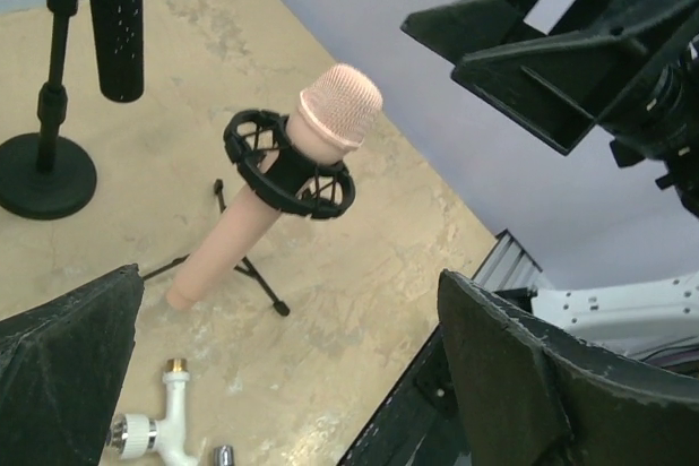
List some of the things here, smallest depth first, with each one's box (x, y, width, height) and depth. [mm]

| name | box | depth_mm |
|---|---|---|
| pink microphone | [166, 64, 216, 246] | 284 |
| white plastic pipe valve | [106, 359, 93, 107] | 426 |

